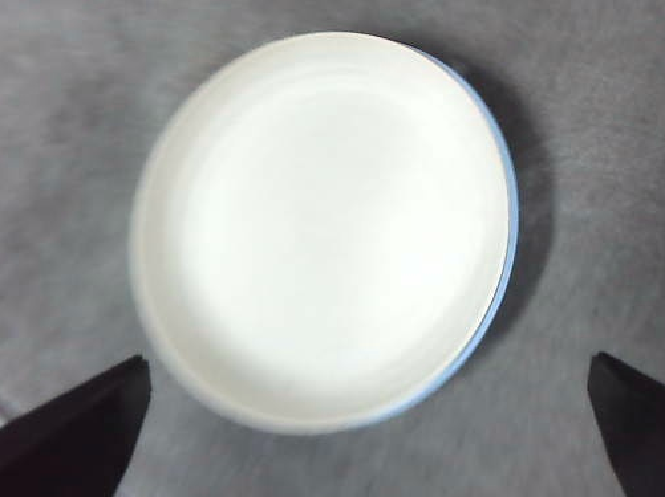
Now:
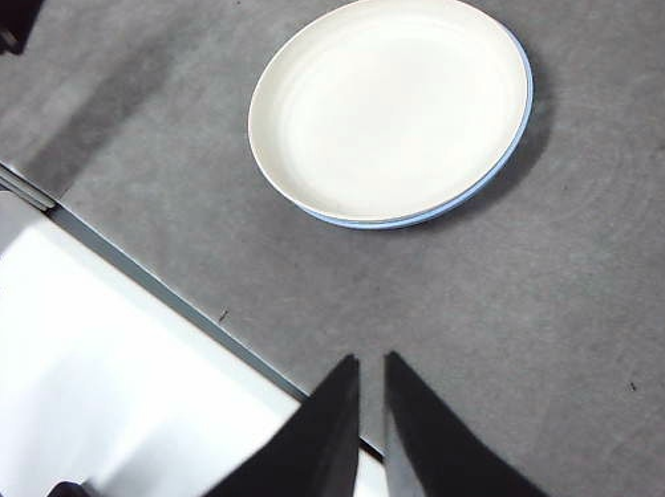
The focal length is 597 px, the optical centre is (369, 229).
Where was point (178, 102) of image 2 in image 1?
[63, 226]
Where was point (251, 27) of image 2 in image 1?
[120, 96]
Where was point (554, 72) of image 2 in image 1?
[540, 113]
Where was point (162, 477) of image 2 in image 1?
out of view
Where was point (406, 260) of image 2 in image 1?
[398, 442]
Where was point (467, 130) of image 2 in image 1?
[436, 236]
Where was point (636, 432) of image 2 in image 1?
out of view
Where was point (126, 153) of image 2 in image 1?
[24, 309]
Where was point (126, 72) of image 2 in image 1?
out of view
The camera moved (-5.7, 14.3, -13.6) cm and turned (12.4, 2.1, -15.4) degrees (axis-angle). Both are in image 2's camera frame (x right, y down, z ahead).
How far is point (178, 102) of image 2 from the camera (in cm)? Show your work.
Match in image 1: (63, 226)
Lens distortion: small
Corrected for the turn = (63, 226) rotated by (-12.4, -2.1, 15.4) degrees = (27, 269)
Shift in y = 269 - 102 = 167 px
Pixels from centre = 269 - 229 = 40 px
Depth = (focal length · move down - pixels from centre · move ahead) / shift = (597 · 14.3 - 40 · (-13.6)) / 167 = (8537.1 - (-544)) / 167 = 9081.1 / 167 = 54.4 cm
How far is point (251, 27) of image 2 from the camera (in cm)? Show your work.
Match in image 1: (120, 96)
Lens distortion: small
Corrected for the turn = (120, 96) rotated by (-12.4, -2.1, 15.4) degrees = (130, 162)
Shift in y = 162 - 27 = 135 px
Pixels from centre = 162 - 229 = -67 px
Depth = (focal length · move down - pixels from centre · move ahead) / shift = (597 · 14.3 - (-67) · (-13.6)) / 135 = (8537.1 - 911.2) / 135 = 7625.9 / 135 = 56.5 cm
